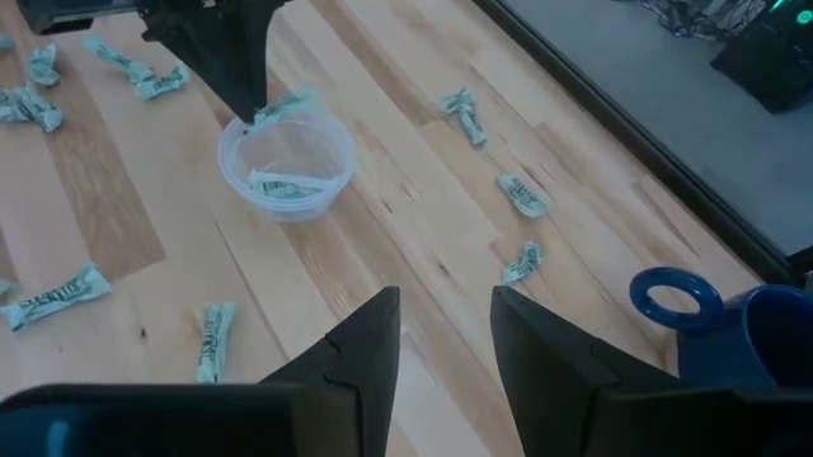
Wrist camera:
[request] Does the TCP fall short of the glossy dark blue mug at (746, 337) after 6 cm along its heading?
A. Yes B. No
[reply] A. Yes
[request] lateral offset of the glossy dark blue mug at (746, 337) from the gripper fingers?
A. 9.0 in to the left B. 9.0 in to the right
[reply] B. 9.0 in to the right
